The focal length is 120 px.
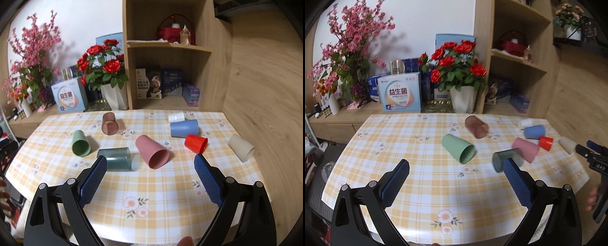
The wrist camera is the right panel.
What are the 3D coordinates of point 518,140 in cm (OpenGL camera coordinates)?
(24.3, -5.6, -40.5)

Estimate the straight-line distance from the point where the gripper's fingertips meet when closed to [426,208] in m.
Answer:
0.218

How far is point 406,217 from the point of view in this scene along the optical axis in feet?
0.668

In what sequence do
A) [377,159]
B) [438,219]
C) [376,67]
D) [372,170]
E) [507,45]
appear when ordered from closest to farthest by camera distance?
1. [438,219]
2. [372,170]
3. [377,159]
4. [507,45]
5. [376,67]

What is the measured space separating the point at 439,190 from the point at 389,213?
0.158 metres

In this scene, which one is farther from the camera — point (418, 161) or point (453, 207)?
point (418, 161)

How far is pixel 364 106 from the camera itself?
750mm

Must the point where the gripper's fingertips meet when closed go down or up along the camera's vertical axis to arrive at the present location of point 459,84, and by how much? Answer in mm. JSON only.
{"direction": "up", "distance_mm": 227}

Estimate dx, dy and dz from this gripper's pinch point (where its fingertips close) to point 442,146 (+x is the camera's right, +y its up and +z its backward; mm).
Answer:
(-50, -42, -304)

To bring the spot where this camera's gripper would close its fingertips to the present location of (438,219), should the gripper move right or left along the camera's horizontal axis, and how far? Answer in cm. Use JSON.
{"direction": "left", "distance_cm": 4.2}

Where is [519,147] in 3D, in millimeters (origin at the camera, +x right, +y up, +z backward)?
(239, -81, -388)

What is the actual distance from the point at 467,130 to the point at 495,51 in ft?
1.337

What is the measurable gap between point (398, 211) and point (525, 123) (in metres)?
0.643

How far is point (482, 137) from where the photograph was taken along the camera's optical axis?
0.487 meters

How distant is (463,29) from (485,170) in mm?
925

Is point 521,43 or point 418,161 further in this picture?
point 521,43

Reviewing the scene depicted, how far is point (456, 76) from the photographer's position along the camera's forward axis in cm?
45.7

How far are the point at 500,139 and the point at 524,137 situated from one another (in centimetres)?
14.8

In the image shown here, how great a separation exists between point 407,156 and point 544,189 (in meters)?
0.400

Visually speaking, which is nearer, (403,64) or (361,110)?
(403,64)

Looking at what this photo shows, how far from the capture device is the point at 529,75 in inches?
27.27

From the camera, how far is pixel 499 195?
27.2 cm

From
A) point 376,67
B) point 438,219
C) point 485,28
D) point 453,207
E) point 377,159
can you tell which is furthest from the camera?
point 376,67

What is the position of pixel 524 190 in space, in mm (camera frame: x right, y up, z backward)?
(52, -49, -67)

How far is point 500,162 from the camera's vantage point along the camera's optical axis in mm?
315

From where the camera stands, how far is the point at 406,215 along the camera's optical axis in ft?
0.681

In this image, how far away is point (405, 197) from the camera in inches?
9.86
